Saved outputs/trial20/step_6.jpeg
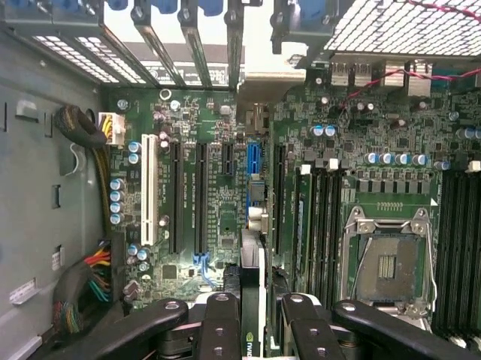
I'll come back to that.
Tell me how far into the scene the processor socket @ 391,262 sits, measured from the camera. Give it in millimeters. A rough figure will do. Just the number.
248
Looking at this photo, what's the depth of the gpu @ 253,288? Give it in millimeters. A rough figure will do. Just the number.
130
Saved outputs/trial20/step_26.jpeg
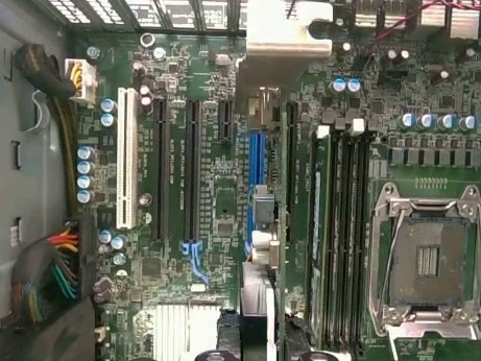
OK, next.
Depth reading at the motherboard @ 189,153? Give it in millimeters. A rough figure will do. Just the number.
264
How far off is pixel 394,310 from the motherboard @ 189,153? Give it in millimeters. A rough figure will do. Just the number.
168
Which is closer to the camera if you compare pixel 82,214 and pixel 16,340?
pixel 16,340
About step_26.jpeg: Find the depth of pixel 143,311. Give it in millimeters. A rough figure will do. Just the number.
266
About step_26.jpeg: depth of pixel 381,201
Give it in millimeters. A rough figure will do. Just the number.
269
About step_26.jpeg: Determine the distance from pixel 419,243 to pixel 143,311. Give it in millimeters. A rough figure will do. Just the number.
187
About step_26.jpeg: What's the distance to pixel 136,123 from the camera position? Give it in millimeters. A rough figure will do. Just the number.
258
